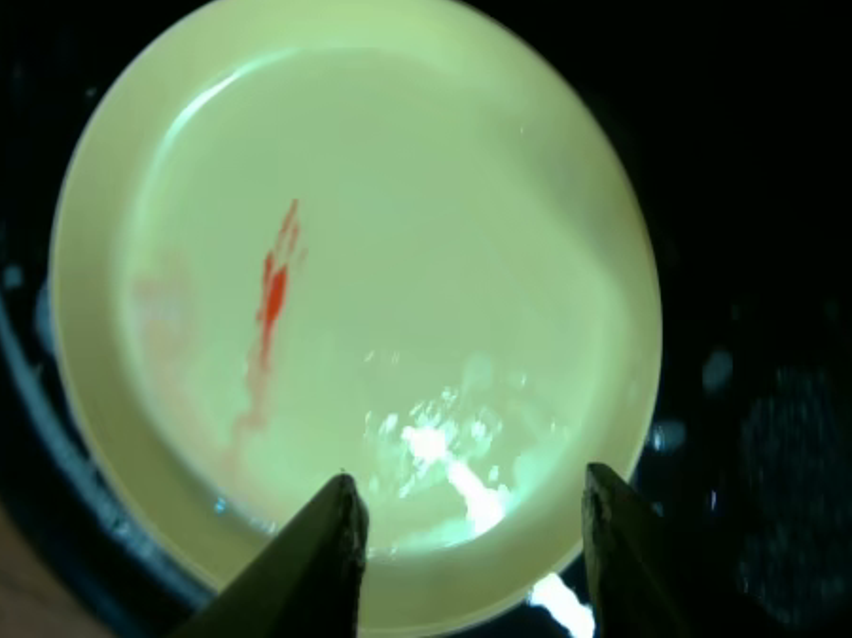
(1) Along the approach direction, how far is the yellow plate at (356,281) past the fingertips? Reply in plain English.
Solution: Ignoring sideways offset, the yellow plate is ahead of the fingertips along the gripper's axis by 9.2 centimeters.
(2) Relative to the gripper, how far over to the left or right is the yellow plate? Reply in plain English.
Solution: Laterally, the yellow plate lies away from the gripper tips by 2.9 centimeters left.
